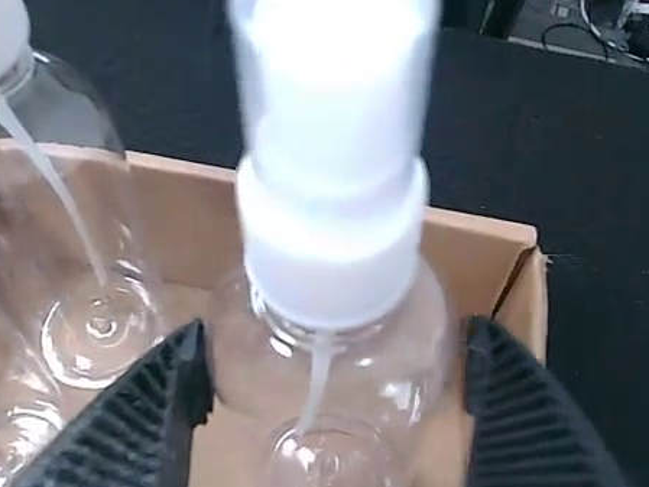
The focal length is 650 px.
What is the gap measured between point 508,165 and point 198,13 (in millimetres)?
148

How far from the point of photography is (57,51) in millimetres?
271

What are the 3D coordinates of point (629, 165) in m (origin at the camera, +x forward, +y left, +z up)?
(0.242, -0.109, 0.028)

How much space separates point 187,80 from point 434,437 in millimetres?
168

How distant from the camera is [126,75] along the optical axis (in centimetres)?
26.3

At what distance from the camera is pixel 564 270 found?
8.50 inches

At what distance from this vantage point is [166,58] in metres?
0.269

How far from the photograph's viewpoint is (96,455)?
0.303 ft

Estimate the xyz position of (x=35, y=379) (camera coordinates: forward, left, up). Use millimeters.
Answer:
(185, 83, -39)

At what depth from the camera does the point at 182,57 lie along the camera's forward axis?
0.886 feet

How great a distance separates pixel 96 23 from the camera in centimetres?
28.1

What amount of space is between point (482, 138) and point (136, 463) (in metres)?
0.192

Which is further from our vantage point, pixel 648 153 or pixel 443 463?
pixel 648 153

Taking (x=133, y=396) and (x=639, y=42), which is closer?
(x=133, y=396)

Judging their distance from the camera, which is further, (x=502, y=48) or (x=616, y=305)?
(x=502, y=48)

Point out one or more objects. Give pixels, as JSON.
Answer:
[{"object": "clear bottle", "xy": [334, 351]}]

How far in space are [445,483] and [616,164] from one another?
0.136 metres

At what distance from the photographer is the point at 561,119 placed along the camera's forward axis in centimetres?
25.4
